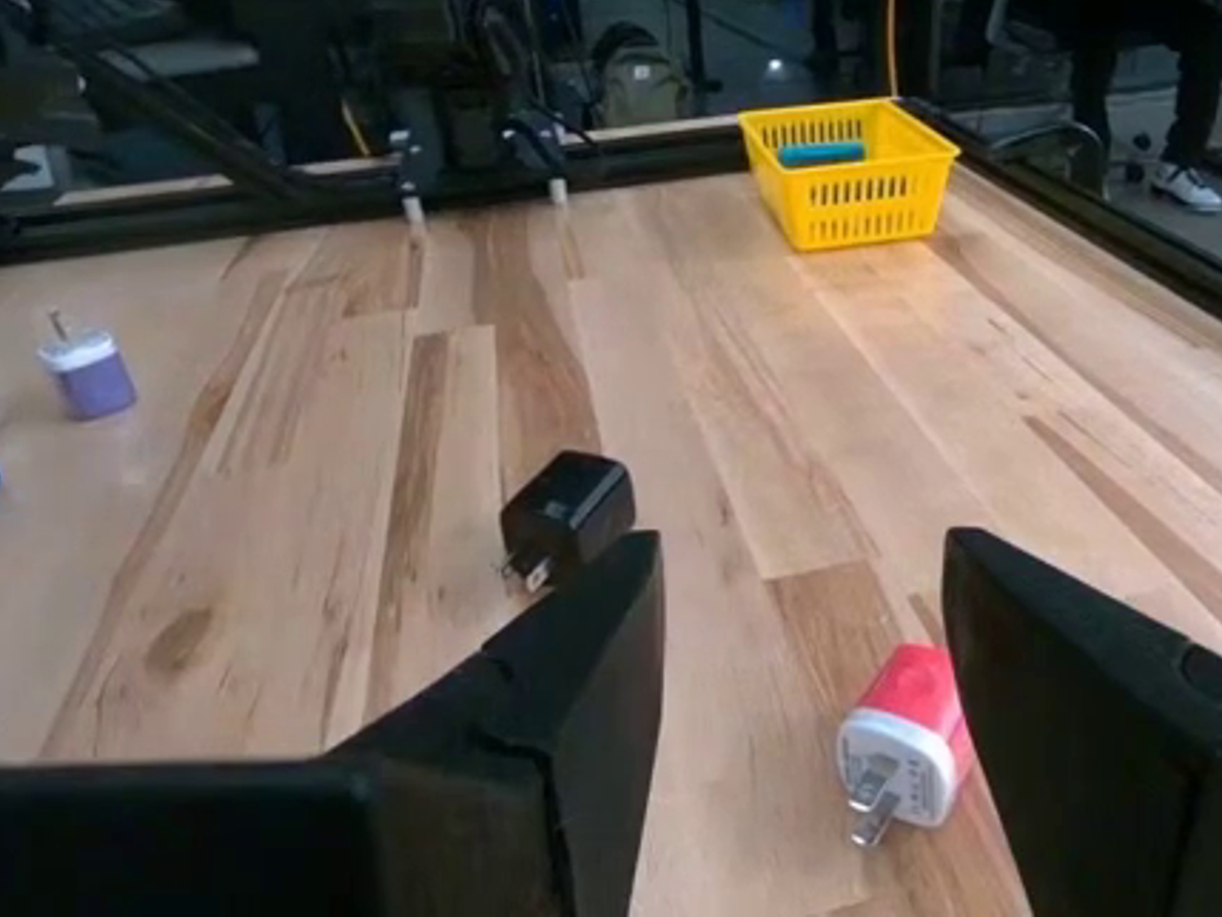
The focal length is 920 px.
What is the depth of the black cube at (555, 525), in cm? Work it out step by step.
Actual span ≈ 5.4 cm
Opposite edges: (509, 569), (622, 464)
Span in the image = sqrt((622 - 509)^2 + (569 - 464)^2) = 154 px
Depth = focal length * actual span / span in the image = 920 * 5.4 / 154 = 32.3 cm
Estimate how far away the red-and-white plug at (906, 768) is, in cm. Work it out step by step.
Actual span ≈ 3.9 cm
Opposite edges: (882, 667), (921, 827)
Span in the image = sqrt((921 - 882)^2 + (827 - 667)^2) = 165 px
Depth = focal length * actual span / span in the image = 920 * 3.9 / 165 = 21.7 cm
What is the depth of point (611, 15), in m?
4.032
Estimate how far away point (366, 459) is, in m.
0.412
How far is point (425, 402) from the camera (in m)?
0.457
